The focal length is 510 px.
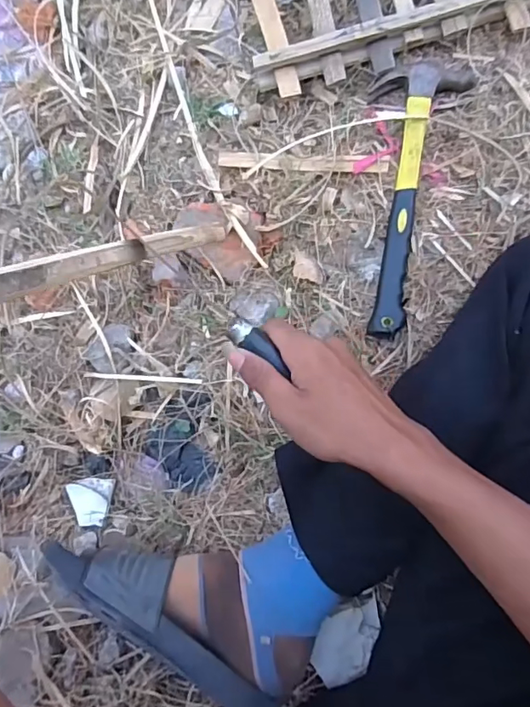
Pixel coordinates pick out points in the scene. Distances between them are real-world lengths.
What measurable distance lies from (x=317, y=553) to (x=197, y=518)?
13.8 centimetres

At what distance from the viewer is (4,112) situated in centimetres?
55.6

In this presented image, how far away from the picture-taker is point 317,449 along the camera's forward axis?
0.335 meters

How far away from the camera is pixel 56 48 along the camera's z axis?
55.3cm

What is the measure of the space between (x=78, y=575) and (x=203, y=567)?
0.112m

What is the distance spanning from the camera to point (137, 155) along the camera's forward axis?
54.7 cm

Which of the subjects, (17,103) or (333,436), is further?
(17,103)

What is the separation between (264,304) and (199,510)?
0.721ft

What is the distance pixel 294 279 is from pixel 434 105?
0.725ft

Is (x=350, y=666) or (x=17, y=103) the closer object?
(x=350, y=666)

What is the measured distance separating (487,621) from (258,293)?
33.2 cm

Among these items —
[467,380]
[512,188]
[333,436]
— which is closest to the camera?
[333,436]

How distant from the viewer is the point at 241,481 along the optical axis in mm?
515

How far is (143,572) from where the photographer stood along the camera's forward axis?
0.466 metres

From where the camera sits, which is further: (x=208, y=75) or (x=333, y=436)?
(x=208, y=75)

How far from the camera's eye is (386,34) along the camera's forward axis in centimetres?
49.6

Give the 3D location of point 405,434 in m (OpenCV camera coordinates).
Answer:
(0.090, 0.052, 0.334)

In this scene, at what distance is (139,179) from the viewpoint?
54.6cm

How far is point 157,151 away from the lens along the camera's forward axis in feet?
1.798

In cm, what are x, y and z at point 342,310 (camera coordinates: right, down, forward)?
(7.4, -4.2, 49.8)

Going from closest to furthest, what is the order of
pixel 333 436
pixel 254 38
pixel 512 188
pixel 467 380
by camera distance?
pixel 333 436
pixel 467 380
pixel 512 188
pixel 254 38

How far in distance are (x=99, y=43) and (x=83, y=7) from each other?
0.153 feet

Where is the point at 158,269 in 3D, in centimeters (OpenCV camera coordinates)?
(-11.2, -8.7, 52.4)
